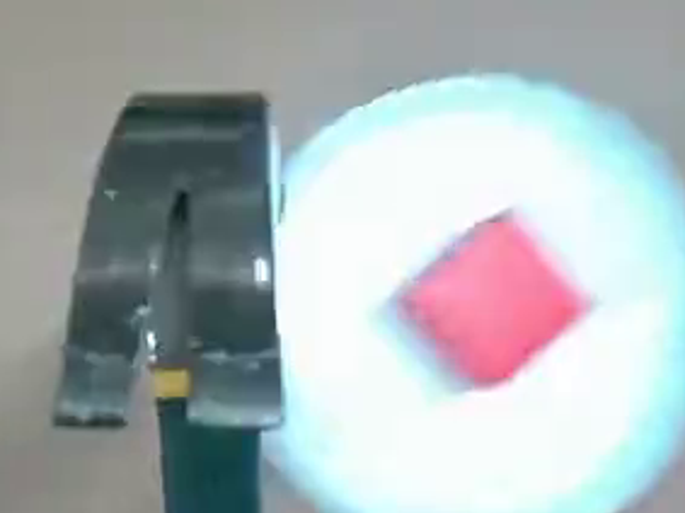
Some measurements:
Find the distance between pixel 577,502 and the camera.
[A] 36.7 centimetres
[B] 174.9 centimetres
[C] 80.1 centimetres
[D] 381.7 centimetres
A
Any idea how far pixel 315,6 is from pixel 344,371?
[A] 43.4 centimetres
[B] 14.7 centimetres
[C] 21.1 centimetres
[D] 30.3 centimetres
B
At what distance from the camera does pixel 15,337 appear?
[A] 149.5 centimetres
[B] 35.7 centimetres
[C] 306.1 centimetres
[D] 73.0 centimetres
B
Depth of pixel 315,6 from the viewer?
[A] 100.7 centimetres
[B] 39.3 centimetres
[C] 62.9 centimetres
B
What's the distance to pixel 35,400 from the camera position?
[A] 35.5 centimetres
[B] 16.5 centimetres
[C] 7.7 centimetres
A
